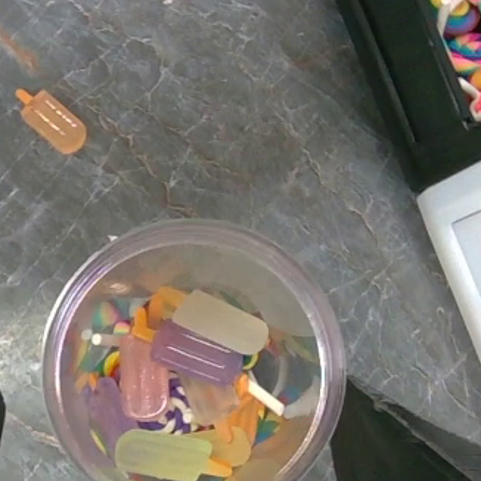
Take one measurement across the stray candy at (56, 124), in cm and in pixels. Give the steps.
Real size ≈ 3.5 cm
Opposite edges: (17, 91), (81, 145)
Apparent size = √((81 - 17)² + (145 - 91)²) = 84 px
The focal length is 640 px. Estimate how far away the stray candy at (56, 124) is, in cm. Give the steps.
Depth = focal length · real size / apparent size = 640 · 3.5 / 84 = 26.7 cm
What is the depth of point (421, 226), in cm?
25.7
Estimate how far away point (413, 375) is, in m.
0.247
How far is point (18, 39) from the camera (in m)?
0.266
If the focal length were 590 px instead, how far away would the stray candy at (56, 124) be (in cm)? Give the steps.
Depth = focal length · real size / apparent size = 590 · 3.5 / 84 = 24.6 cm
